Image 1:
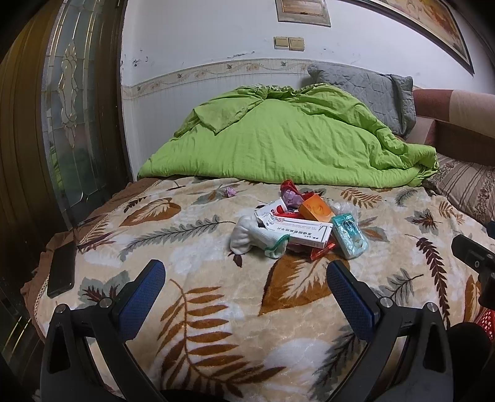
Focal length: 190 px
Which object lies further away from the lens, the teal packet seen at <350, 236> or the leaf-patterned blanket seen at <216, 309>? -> The farther one is the teal packet.
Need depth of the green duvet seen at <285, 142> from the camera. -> The camera is 0.674 meters from the green duvet seen at <285, 142>.
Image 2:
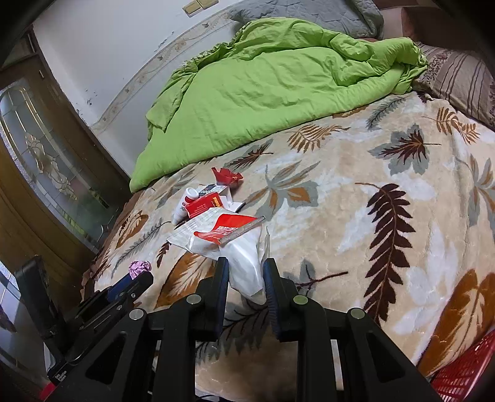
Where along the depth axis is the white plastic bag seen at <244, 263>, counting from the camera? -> Somewhere near 0.121 meters.
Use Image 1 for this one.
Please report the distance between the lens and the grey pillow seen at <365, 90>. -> 0.717 meters from the camera.
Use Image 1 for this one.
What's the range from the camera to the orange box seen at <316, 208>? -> Looks like 0.330 meters.
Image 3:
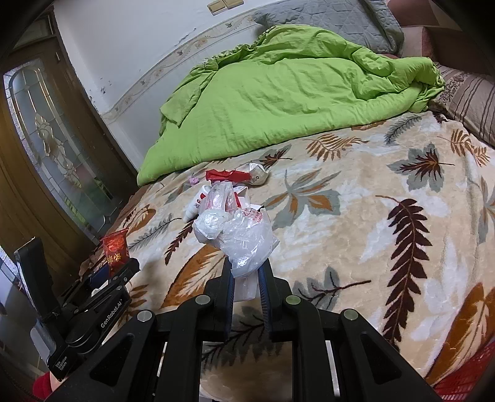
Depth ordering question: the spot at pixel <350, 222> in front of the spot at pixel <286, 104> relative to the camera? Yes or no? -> yes
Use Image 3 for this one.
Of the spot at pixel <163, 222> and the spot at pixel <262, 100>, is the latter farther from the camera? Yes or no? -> yes
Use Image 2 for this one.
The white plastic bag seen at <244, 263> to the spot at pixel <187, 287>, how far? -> They're about 0.175 meters apart.
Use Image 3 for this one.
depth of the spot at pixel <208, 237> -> I'd say 0.121 meters.
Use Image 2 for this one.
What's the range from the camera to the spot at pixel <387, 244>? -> 0.154 meters or so.
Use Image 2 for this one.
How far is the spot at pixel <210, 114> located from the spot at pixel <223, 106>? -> It's about 0.055 meters.
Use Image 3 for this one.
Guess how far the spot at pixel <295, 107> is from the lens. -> That's 0.509 meters.
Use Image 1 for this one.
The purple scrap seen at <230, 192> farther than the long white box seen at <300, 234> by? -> Just about 0.253 meters.
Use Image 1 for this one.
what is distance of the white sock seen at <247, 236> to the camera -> About 0.290 meters.
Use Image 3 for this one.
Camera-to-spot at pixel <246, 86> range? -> Around 0.567 meters.
